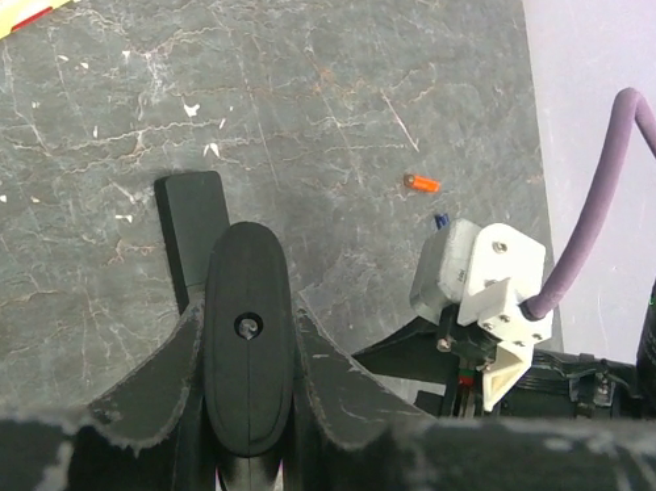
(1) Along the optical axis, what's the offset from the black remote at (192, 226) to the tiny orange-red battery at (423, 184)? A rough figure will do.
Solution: 21 centimeters
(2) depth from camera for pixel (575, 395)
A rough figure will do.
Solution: 28 centimeters
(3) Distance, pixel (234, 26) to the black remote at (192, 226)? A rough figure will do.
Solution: 14 centimeters
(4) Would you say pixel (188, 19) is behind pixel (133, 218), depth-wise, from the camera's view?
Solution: yes
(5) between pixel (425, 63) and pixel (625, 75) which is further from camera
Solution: pixel (625, 75)
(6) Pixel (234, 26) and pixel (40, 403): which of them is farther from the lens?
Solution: pixel (234, 26)
